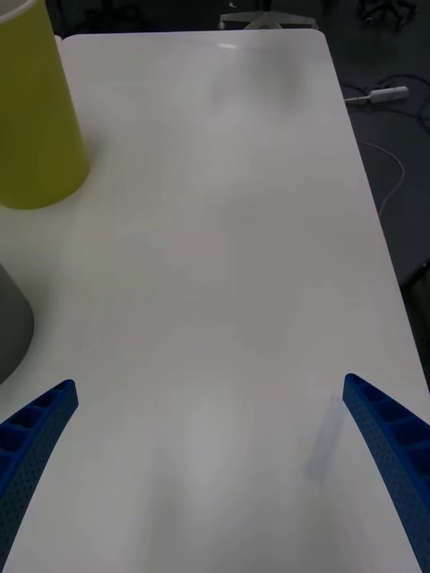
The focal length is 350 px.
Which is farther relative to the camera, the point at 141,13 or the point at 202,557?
the point at 141,13

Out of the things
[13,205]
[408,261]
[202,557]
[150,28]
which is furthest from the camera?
[150,28]

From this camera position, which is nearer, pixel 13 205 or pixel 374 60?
pixel 13 205

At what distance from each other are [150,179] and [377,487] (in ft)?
1.585

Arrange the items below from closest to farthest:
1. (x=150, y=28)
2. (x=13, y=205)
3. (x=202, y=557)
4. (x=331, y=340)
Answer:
(x=202, y=557)
(x=331, y=340)
(x=13, y=205)
(x=150, y=28)

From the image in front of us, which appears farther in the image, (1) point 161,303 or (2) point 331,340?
(1) point 161,303

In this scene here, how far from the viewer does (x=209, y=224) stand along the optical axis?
0.489m

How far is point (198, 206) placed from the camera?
50.9 centimetres

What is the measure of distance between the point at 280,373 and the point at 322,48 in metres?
0.728

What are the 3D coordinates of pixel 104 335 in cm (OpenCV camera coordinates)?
(-12.6, 5.4, 40.4)

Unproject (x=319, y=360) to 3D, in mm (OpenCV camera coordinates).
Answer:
(114, 78, 379)

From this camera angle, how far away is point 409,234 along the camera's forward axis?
154.8 centimetres

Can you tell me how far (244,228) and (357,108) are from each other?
2014 millimetres

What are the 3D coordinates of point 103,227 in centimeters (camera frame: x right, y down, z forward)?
(-15.5, -8.5, 49.3)

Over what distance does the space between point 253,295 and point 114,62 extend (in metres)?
0.639

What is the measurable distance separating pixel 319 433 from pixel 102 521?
21.3cm

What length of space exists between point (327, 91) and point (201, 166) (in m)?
0.310

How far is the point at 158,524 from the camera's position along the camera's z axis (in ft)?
1.000

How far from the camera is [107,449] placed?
0.338m

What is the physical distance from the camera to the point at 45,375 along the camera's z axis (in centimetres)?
38.1

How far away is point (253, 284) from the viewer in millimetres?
435

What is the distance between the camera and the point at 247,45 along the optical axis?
764 mm

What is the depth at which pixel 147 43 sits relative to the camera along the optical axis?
78.4 centimetres
